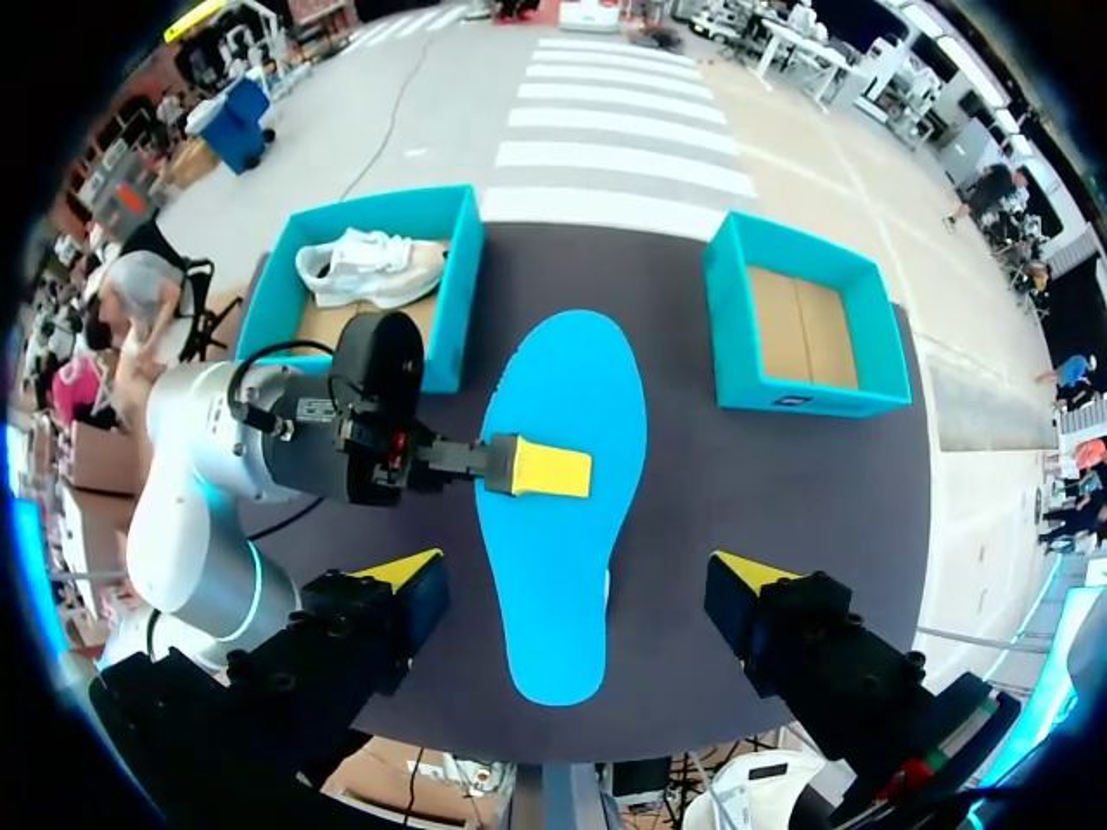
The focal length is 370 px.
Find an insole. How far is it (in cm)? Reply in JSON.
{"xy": [571, 393], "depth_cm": 19.7}
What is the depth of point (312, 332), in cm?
52.6
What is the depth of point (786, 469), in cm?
55.2
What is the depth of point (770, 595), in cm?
7.3
